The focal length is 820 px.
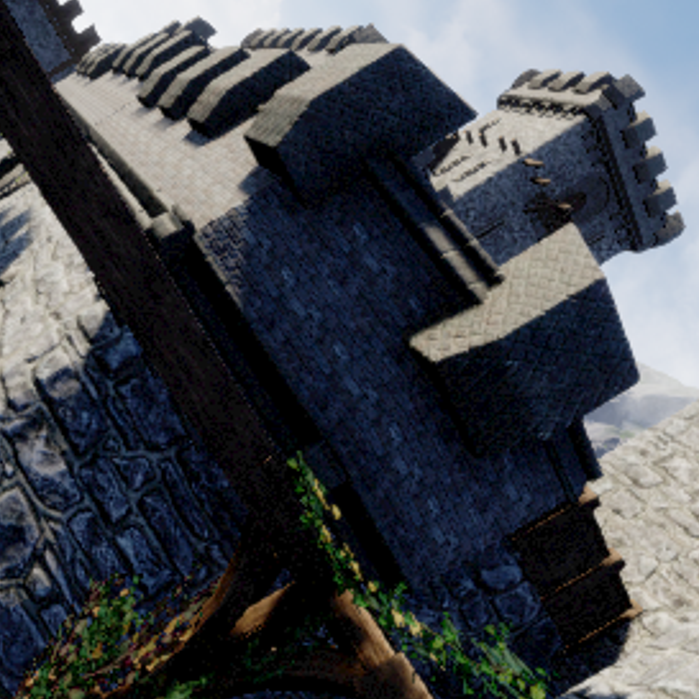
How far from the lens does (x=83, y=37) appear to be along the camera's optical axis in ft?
169

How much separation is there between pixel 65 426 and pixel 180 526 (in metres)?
1.88

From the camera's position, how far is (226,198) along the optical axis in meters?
10.2

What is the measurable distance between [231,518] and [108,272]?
17.1ft

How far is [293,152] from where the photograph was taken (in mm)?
9444

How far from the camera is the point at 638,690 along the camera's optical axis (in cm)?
872

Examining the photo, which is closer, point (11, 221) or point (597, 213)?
point (11, 221)

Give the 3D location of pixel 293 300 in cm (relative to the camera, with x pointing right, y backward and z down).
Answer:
(-68, -944, -56)

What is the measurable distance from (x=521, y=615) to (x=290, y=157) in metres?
7.15

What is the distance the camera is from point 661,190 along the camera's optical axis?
58717 millimetres

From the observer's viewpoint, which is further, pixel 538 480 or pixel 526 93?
pixel 526 93

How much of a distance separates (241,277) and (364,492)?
280 centimetres

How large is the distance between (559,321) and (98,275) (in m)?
5.58

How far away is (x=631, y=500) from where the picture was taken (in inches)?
575

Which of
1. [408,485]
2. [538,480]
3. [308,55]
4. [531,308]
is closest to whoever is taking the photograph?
[531,308]

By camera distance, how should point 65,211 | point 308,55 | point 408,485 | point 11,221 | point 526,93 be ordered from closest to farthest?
point 65,211, point 408,485, point 11,221, point 308,55, point 526,93

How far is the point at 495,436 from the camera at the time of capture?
913cm

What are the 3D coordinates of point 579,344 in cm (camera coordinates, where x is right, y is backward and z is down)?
(219, -888, -5)

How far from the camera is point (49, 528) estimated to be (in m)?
9.14

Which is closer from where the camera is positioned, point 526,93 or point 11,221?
point 11,221

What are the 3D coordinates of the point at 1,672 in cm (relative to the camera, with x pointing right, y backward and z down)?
(-402, -889, 377)

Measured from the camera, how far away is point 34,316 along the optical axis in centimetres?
1129

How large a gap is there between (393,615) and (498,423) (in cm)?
503
